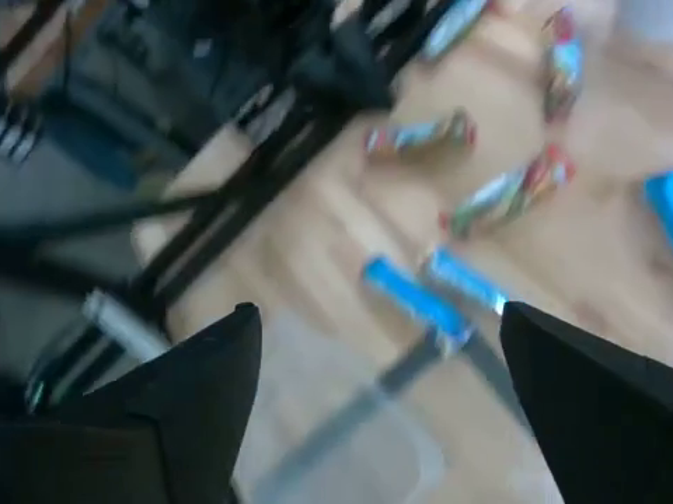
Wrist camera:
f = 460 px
(1) How far does the camera sit from the point at (295, 74) in cm? Number only.
Solution: 32.7
(2) Please report the distance between the lens and the point at (241, 24). Answer in cm. Number only.
Solution: 32.7
(3) I want to know how far the point at (509, 102) is from the camera. Answer in cm. Number only.
Solution: 47.9
(4) Range to the point at (468, 258) in cm? Number only.
Solution: 44.4
(5) Estimate the true distance between the point at (668, 167) and the point at (295, 74). Answer in cm. Number only.
Solution: 32.4
